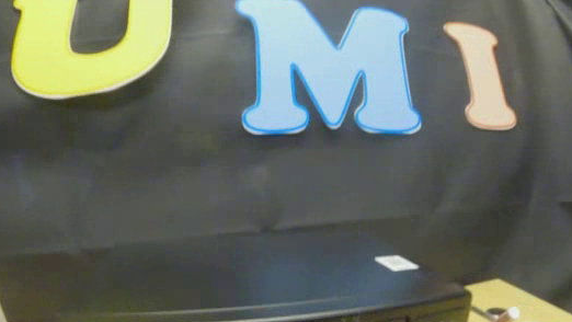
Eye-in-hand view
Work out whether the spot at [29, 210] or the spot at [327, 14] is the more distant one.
the spot at [327, 14]

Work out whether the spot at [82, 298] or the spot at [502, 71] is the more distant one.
the spot at [502, 71]

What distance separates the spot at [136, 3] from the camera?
53.9 centimetres

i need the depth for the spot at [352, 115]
62.8 centimetres

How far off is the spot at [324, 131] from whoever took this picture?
61.0 centimetres

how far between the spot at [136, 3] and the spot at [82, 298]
56.6 centimetres

